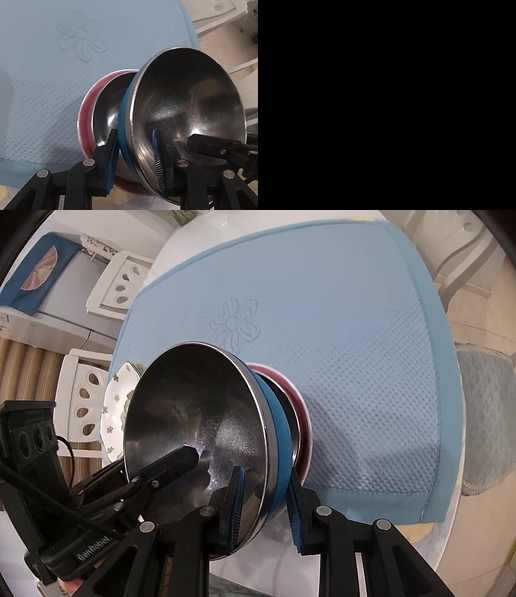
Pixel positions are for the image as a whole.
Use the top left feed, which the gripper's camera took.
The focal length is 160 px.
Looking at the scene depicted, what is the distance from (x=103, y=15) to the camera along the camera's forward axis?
0.859 ft

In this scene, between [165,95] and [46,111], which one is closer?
[165,95]

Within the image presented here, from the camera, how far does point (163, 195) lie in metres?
0.070

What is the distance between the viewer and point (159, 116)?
5.91 inches

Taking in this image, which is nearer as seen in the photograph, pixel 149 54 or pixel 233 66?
pixel 149 54

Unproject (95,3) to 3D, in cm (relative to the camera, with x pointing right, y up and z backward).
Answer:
(-7.0, 20.5, -26.2)

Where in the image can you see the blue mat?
(42, 26)

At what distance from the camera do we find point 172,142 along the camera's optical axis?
5.93 inches

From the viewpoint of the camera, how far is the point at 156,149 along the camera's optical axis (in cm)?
9.9

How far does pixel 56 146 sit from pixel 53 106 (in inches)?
2.04

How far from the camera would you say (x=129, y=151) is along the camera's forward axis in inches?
3.45

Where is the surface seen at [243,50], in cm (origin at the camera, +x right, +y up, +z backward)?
(259.5, 120.2, -264.9)

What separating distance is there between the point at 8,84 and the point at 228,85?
0.878 ft

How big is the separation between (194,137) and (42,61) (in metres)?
0.219

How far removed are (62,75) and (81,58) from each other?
0.041 metres

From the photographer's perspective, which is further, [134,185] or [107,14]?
[107,14]

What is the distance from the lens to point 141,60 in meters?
0.268

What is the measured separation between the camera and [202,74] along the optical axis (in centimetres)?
13.2

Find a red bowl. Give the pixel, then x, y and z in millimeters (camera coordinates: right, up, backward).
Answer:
(86, 112), at (-37, -7, -134)
